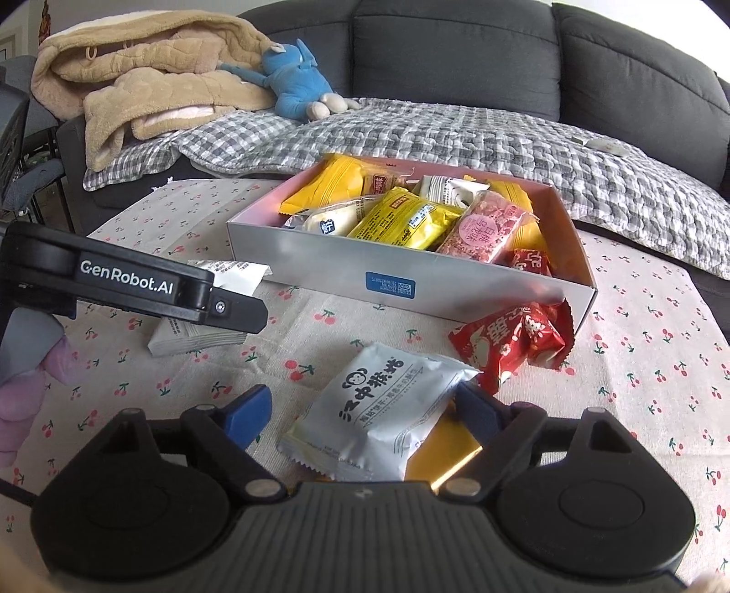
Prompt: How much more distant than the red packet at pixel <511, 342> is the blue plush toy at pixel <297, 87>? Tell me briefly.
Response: Something like 48.5 centimeters.

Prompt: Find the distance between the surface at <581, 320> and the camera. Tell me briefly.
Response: 17.9 centimeters.

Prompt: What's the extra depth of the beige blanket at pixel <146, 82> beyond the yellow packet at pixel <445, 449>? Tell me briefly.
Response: 40.7 centimeters.

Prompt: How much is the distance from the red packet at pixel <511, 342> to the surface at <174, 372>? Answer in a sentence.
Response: They're about 19.8 centimeters apart.

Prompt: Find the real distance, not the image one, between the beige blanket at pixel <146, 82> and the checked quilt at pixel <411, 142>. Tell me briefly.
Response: Around 66.0 centimeters, point to point.

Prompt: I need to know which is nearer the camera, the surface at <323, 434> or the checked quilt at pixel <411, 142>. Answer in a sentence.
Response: It looks like the surface at <323, 434> is nearer.

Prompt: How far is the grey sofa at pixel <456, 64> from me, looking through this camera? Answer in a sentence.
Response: I'd say 66.4 centimeters.

